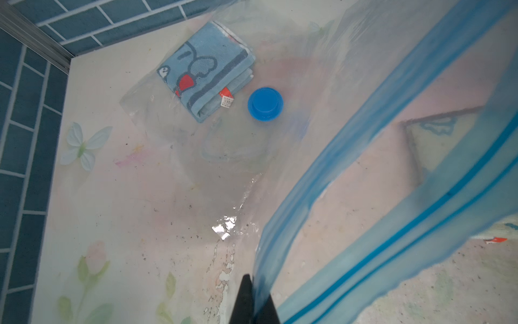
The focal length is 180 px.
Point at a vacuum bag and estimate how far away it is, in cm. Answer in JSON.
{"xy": [330, 93], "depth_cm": 27.4}
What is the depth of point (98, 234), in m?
0.292
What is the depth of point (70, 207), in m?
0.313
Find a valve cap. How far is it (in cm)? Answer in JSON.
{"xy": [265, 103], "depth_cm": 26.9}
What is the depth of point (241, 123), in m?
0.289
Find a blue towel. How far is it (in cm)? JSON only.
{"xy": [207, 72], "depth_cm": 31.9}
